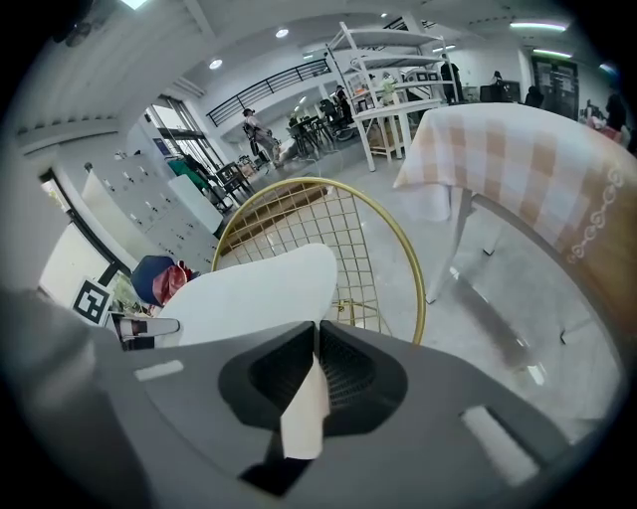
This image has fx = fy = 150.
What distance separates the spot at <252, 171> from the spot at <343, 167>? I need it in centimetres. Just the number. 348.5
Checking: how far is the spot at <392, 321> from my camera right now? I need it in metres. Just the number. 0.671
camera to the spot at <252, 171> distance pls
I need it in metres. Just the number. 4.331
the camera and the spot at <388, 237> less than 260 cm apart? yep
